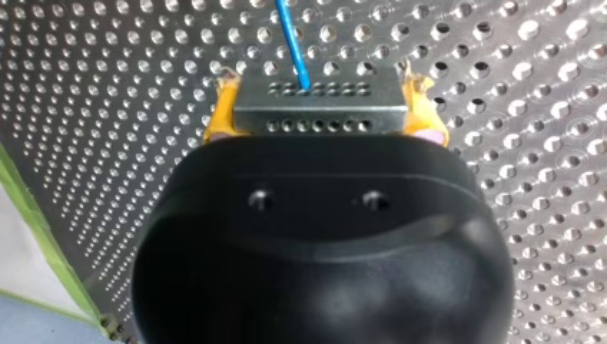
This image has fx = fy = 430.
Between the point at (354, 63) and the point at (463, 189), the object deeper in the scene is the point at (354, 63).
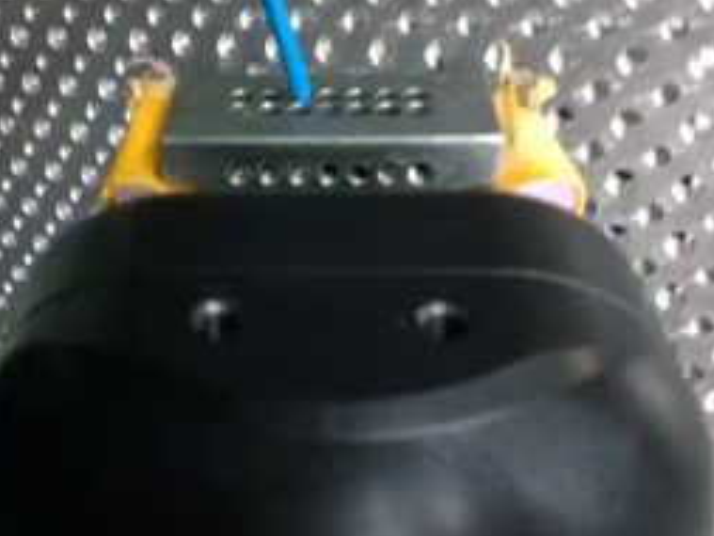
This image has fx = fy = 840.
Between the point at (402, 134) and the point at (15, 509), the object deeper in the scene is the point at (402, 134).
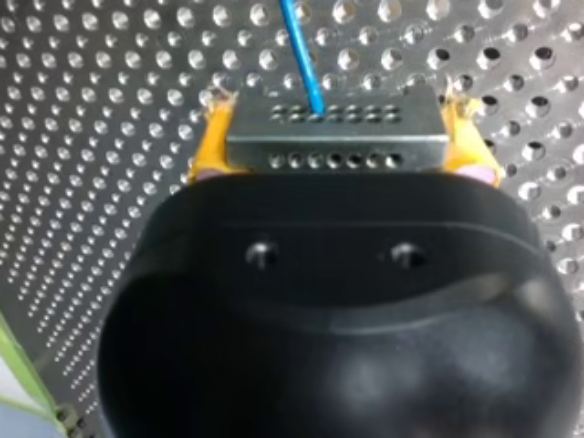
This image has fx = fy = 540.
Between the metal connector seen at (336, 123) and the point at (108, 285), the object deeper in the scene is the point at (108, 285).
